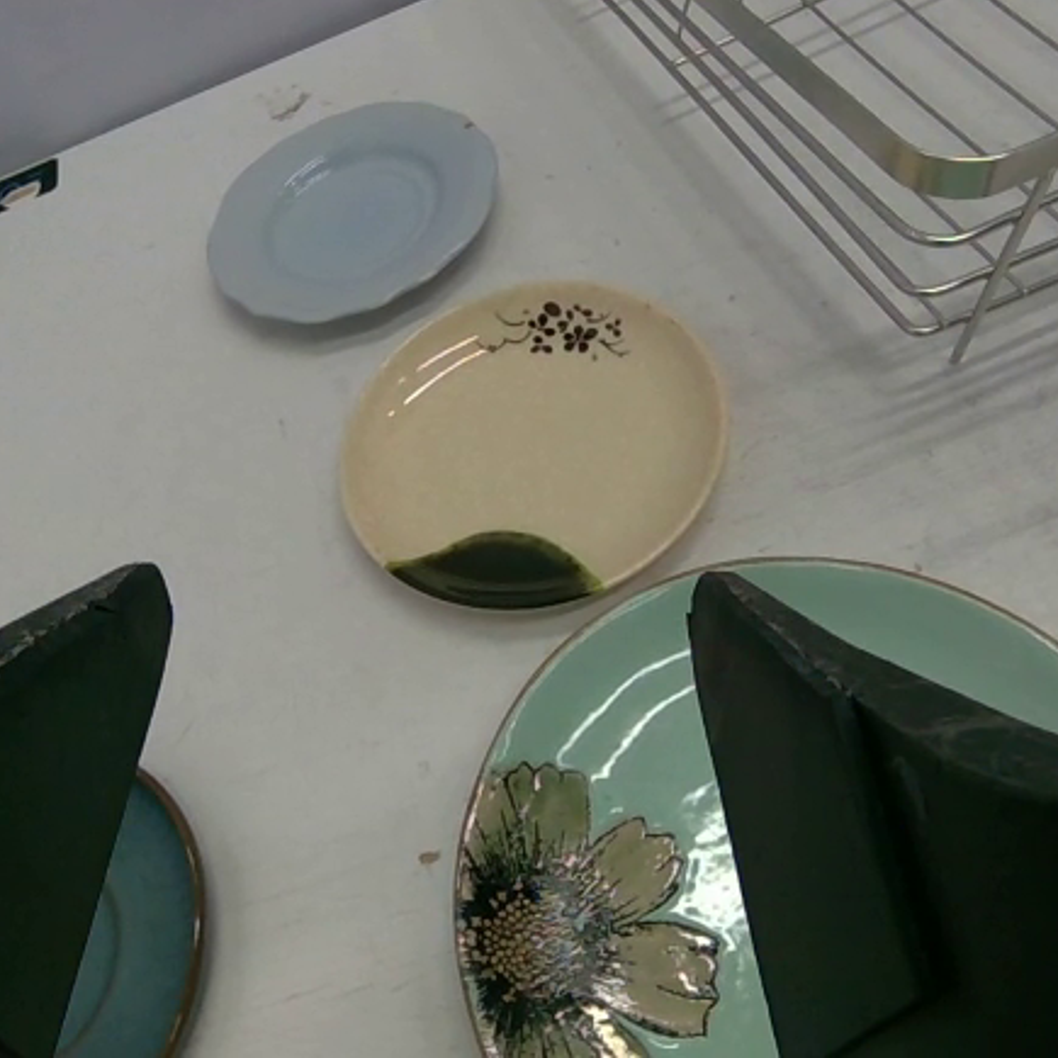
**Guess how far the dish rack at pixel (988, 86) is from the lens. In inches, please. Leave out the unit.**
16.5

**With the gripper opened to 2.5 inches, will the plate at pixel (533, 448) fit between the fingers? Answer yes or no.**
No

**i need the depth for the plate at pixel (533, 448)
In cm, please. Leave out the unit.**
37.7

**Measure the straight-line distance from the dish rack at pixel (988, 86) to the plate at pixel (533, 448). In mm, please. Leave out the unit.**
266

